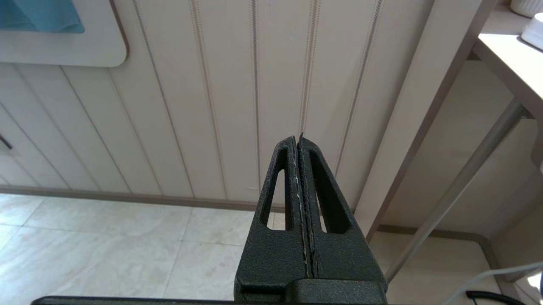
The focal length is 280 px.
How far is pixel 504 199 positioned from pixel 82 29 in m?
1.176

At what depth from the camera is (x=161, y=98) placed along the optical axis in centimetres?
69.8

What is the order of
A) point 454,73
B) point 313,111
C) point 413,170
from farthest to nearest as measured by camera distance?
1. point 413,170
2. point 313,111
3. point 454,73

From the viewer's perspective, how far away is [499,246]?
0.879 m

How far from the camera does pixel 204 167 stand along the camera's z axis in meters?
0.871

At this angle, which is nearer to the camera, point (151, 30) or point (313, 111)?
point (151, 30)

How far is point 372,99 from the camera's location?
65.7cm

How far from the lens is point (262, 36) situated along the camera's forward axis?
57.6cm

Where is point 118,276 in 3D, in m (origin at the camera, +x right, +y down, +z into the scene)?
(-0.463, 0.363, 0.829)

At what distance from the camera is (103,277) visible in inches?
32.70

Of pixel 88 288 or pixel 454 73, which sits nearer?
pixel 454 73

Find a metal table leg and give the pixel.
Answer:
(458,191)

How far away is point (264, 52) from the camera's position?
0.600 meters

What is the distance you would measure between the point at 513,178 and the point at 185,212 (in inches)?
39.54

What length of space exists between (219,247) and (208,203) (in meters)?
0.167

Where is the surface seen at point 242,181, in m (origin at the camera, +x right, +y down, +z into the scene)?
(-0.094, 0.081, 0.905)

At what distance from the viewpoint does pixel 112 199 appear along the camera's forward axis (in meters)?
1.008

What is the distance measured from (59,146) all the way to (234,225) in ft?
1.974
